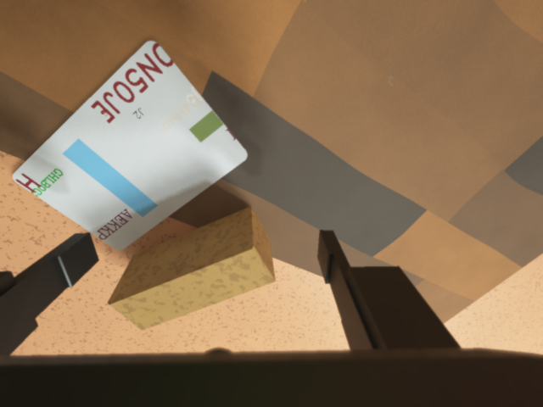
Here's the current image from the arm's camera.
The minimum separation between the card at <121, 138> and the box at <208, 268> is 6 mm.
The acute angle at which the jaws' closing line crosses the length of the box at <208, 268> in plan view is 23 degrees.
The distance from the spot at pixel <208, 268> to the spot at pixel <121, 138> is 63 mm.
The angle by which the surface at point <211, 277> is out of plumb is 90 degrees.
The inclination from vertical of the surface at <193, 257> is 0 degrees.
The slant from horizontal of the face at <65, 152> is 0 degrees.
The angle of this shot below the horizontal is 58 degrees.
